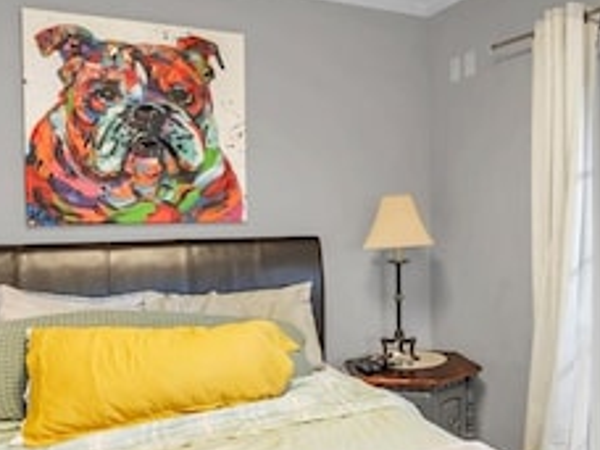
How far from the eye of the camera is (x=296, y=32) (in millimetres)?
3543

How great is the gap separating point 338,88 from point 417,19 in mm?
630

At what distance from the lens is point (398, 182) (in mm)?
3726

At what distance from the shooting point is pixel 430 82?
12.3ft

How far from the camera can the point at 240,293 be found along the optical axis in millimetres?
3287

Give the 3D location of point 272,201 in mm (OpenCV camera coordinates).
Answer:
(-100, -120, 3509)

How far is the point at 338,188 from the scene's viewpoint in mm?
3625

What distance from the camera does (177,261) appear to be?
327cm

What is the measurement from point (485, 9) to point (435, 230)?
1209 mm

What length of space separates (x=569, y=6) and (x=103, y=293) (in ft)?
7.40

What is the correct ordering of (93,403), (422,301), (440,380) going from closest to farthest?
(93,403) < (440,380) < (422,301)

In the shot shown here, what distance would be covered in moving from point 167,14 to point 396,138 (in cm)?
128

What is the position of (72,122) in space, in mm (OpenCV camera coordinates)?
(-917, -442, 3195)

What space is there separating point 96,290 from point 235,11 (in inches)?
56.6

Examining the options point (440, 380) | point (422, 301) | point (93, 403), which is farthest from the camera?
point (422, 301)

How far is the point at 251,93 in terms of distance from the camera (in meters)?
3.46

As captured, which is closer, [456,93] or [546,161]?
[546,161]

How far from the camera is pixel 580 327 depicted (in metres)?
2.56

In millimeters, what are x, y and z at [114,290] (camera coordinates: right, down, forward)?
(-738, 274, 3165)

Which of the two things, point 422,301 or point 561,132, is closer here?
point 561,132

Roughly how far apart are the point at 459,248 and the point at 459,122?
26.1 inches

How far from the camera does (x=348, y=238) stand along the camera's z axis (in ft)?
12.0
